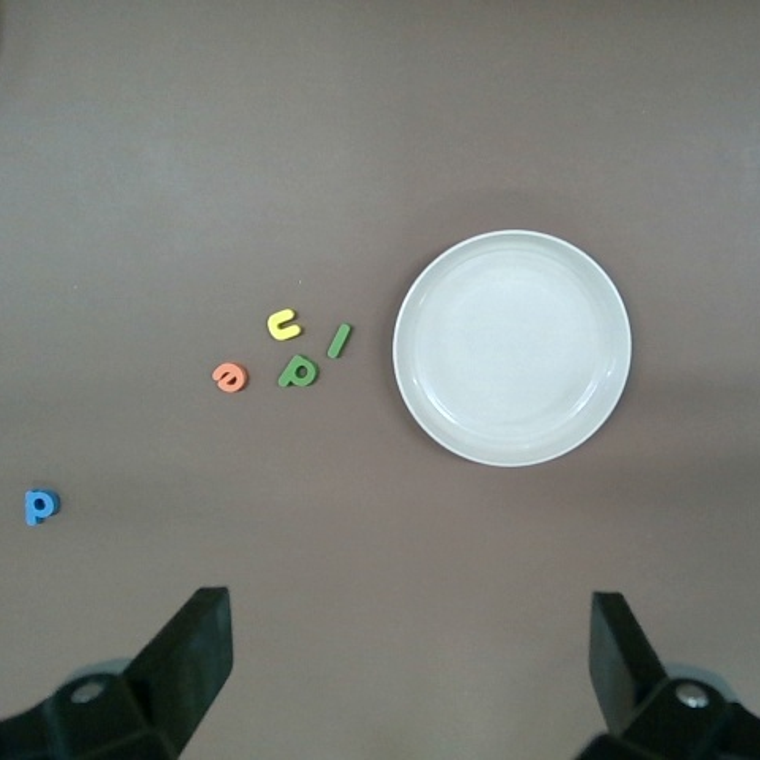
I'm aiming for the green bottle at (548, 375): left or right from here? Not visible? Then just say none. none
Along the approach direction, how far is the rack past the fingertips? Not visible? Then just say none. none
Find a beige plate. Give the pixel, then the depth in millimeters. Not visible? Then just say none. (512, 349), 530 mm
